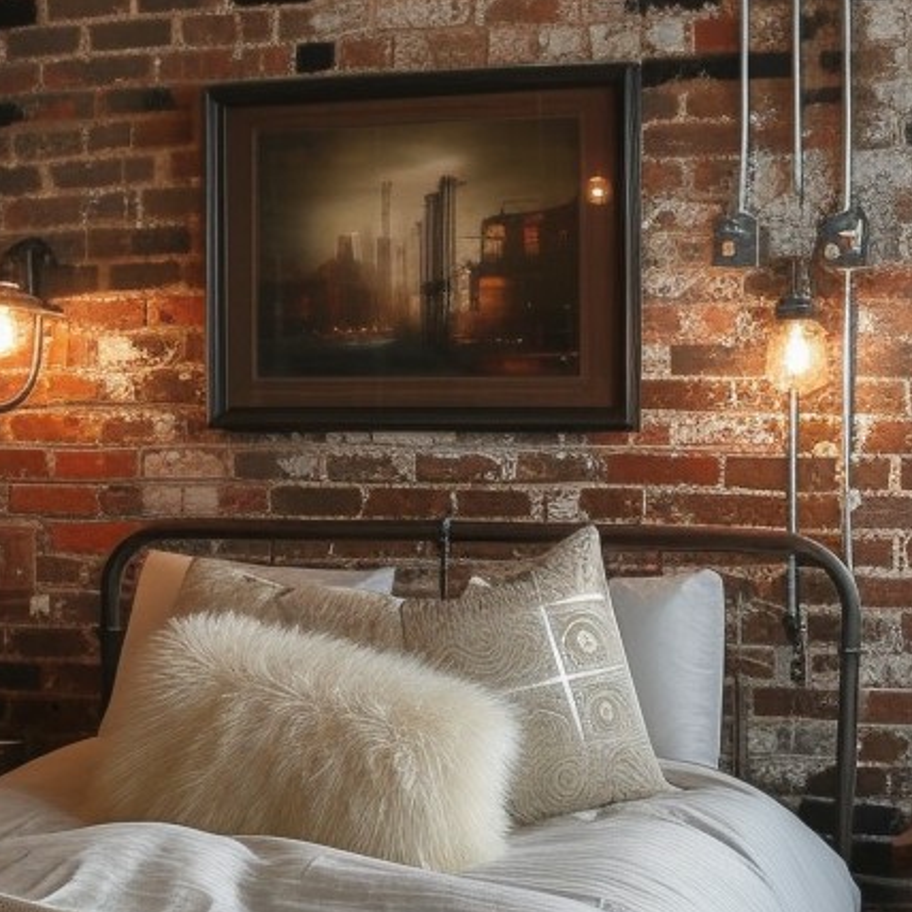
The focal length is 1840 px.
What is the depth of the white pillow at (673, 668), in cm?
355.3
